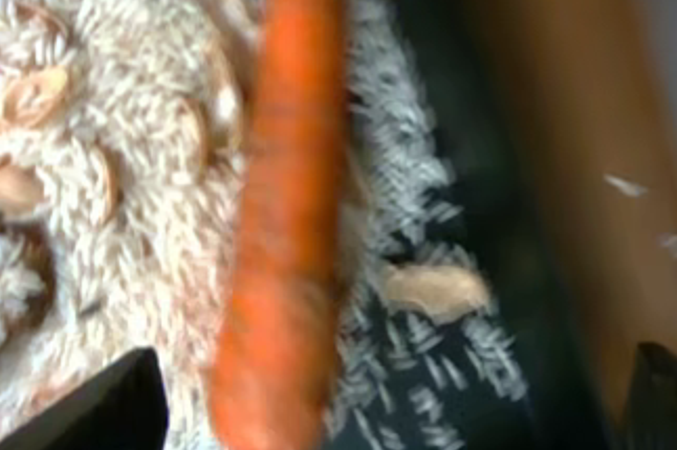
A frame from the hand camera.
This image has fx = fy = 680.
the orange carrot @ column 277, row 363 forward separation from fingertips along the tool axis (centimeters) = 4.5
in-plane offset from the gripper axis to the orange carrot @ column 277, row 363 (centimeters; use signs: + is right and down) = (-2.7, 4.1)
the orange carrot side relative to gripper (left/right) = left
